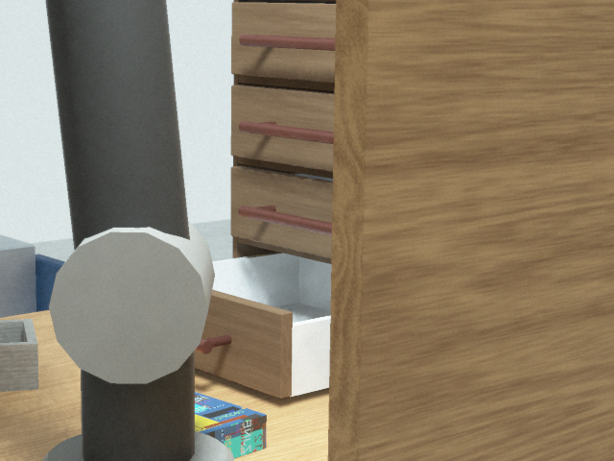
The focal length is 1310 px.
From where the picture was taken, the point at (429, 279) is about 0.583 m away.
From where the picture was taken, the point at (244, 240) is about 1.321 m away.
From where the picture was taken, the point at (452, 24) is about 0.570 m away.
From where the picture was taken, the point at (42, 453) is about 0.941 m away.
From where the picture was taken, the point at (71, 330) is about 0.774 m away.
